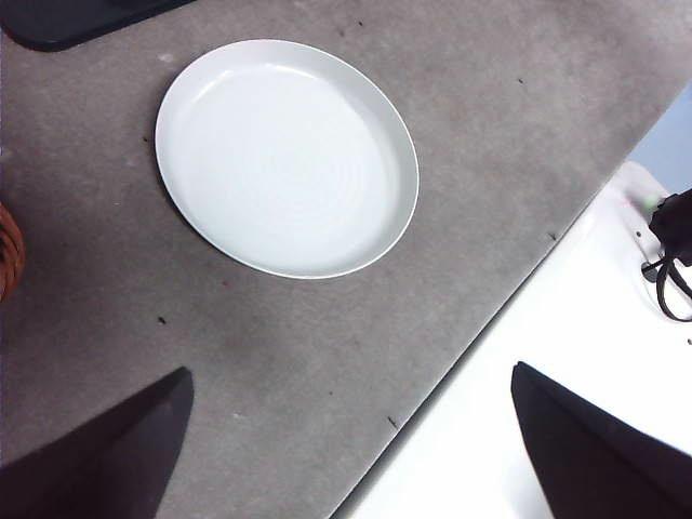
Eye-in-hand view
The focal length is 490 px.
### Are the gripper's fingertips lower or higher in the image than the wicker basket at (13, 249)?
The gripper's fingertips are lower in the image.

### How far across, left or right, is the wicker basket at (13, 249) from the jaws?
In the left-right direction, the wicker basket is displaced from the claw by 15.6 centimetres left.

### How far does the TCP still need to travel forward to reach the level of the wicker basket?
The gripper's remaining advance to be level with the wicker basket is 10.7 centimetres.

